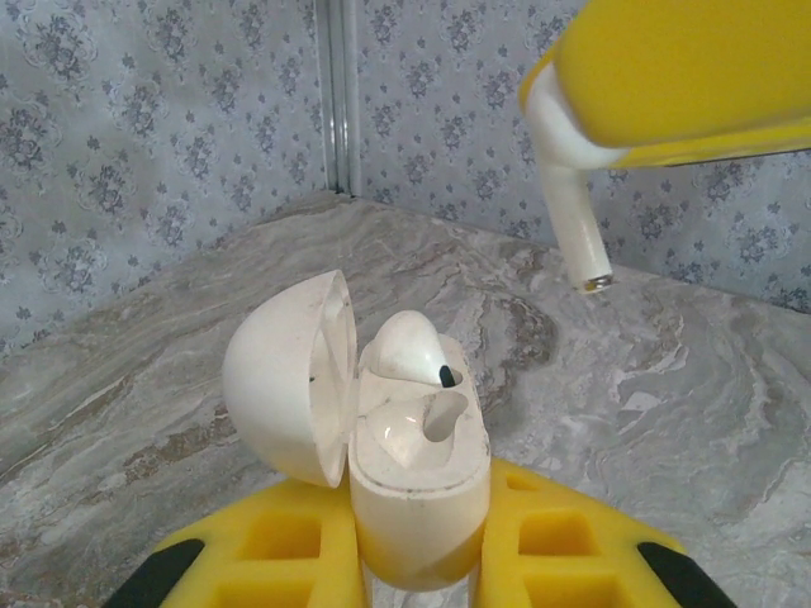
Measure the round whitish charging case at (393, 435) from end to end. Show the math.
Actual span ≈ 4.5 cm
Opposite edges: (264, 304), (482, 525)
Apparent span = sqrt((482 - 264)^2 + (525 - 304)^2) = 310 px
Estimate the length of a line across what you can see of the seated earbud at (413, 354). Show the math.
Actual span ≈ 1.3 cm
Opposite edges: (409, 380), (420, 313)
Apparent span = sqrt((420 - 409)^2 + (380 - 313)^2) = 68 px
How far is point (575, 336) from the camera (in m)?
0.48
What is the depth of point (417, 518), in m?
0.06
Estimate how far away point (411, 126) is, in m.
0.74
